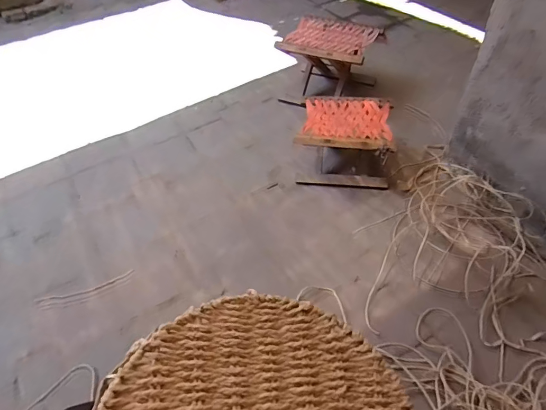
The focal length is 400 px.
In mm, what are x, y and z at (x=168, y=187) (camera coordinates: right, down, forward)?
(-336, -55, 1280)

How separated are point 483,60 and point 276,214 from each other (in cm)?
67.9

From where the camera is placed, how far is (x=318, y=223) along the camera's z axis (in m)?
1.168

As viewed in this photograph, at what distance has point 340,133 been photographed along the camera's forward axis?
114.7 cm

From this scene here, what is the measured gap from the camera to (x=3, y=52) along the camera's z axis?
2130 millimetres

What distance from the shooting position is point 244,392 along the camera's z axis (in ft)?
1.091

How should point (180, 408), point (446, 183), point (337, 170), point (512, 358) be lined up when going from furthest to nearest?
point (337, 170) → point (446, 183) → point (512, 358) → point (180, 408)

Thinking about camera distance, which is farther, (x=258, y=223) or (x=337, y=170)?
(x=337, y=170)

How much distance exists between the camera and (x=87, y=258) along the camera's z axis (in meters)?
1.115

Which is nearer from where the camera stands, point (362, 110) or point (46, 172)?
point (362, 110)

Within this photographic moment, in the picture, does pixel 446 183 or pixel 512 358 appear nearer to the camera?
pixel 512 358

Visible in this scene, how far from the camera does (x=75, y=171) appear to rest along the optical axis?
53.71 inches

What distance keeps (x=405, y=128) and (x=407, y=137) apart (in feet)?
0.191

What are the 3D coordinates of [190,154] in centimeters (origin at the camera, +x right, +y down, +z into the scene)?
(-29.4, -18.0, 141.8)

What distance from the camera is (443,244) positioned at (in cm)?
110.9

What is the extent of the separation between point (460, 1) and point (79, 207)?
2120mm

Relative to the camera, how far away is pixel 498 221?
3.658 feet

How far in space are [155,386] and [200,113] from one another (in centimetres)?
139.6

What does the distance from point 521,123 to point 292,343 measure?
0.936 meters

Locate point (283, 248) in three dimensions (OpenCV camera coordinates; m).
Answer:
(0.029, 0.121, 1.112)

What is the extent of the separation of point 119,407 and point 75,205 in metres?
1.089

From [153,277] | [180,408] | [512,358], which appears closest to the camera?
[180,408]

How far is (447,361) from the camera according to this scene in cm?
85.6
